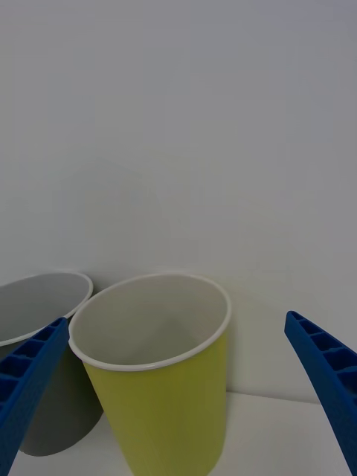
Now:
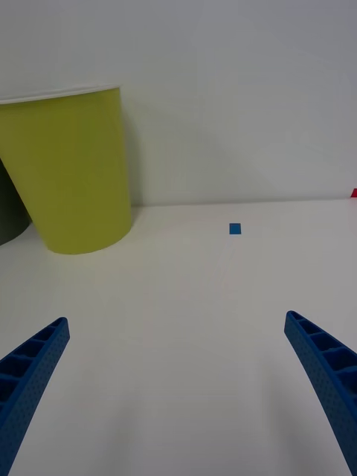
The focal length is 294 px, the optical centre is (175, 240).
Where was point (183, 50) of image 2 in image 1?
[300, 254]
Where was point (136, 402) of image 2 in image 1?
out of view
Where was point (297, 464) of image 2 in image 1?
out of view
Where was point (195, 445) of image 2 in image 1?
out of view
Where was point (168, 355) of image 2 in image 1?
out of view
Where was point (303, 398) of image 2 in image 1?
out of view
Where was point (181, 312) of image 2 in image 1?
out of view
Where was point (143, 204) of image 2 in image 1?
[234, 389]
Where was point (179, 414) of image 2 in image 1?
out of view
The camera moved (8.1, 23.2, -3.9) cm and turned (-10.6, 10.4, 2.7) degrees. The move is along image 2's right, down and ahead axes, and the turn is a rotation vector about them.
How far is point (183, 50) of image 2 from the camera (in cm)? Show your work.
In image 1: (300, 254)
Lens distortion: small
With the camera's turn undone = (300, 254) rotated by (10.6, -10.4, -2.7) degrees = (241, 196)
Parallax in y = 196 - 50 = 146 px
Pixels from centre = 196 - 240 = -44 px
Depth = (focal length × move down - pixels from centre × move ahead) / parallax = (294 × 23.2 - (-44) × (-3.9)) / 146 = (6820.8 - 171.6) / 146 = 6649.2 / 146 = 45.5 cm
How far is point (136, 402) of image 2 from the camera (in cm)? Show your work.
In image 1: out of view, so can't triangulate
Depth ≈ 25.4 cm
